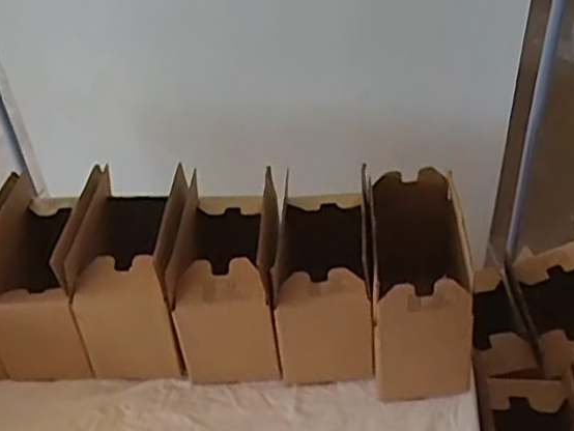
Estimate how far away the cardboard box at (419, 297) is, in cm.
81.1
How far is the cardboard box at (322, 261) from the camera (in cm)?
85.1
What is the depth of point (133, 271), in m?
0.800
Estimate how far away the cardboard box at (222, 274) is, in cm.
85.4
